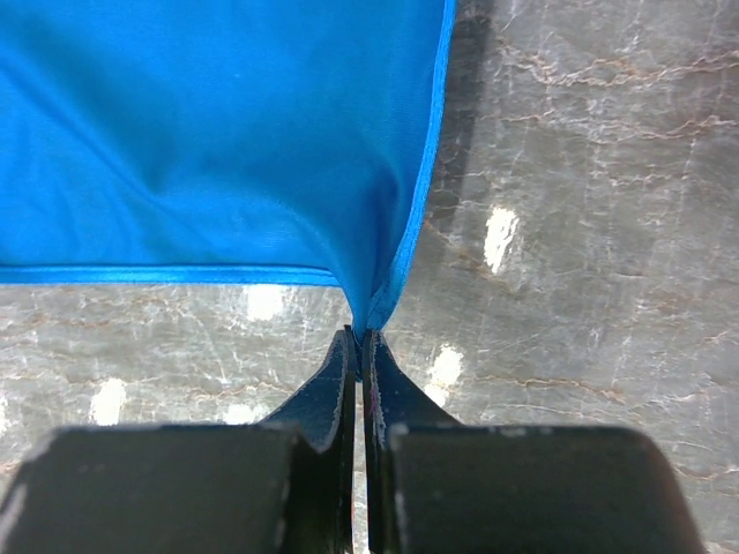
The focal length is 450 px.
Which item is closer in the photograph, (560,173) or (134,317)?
(560,173)

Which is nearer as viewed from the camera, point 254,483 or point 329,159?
point 254,483

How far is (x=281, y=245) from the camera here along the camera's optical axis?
0.592 ft

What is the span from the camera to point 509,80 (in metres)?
0.155

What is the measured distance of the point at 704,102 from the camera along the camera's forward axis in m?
0.147

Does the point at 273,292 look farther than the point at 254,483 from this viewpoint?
Yes

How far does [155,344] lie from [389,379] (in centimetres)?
15.4

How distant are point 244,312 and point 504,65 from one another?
0.465 ft

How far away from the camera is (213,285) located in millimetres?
198

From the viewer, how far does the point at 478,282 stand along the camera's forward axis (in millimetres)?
177

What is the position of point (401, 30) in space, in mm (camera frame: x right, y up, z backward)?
(12, 84, -152)

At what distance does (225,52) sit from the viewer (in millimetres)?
163

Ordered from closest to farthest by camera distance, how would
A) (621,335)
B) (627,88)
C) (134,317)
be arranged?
(627,88) → (621,335) → (134,317)

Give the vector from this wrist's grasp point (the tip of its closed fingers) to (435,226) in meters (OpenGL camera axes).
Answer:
(0.028, 0.040, -0.025)

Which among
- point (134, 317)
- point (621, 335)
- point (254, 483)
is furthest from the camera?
point (134, 317)

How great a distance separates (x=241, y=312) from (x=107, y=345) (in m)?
0.075

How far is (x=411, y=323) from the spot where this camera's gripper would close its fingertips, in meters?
0.043

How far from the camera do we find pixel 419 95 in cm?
15.7

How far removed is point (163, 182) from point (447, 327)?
128mm

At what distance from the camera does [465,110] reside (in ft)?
0.525

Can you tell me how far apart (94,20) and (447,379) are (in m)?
0.198

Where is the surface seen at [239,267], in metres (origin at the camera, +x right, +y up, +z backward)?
(-0.053, 0.005, -0.189)

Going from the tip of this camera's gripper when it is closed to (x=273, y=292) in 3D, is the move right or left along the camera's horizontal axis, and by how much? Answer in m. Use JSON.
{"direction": "left", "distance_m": 0.039}

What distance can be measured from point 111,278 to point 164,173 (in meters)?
0.059

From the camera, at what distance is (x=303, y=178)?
0.169 metres

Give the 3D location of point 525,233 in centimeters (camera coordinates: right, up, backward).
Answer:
(5.9, 1.7, -16.9)

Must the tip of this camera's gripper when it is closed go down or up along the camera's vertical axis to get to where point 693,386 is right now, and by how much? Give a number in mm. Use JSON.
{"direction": "down", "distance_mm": 22}
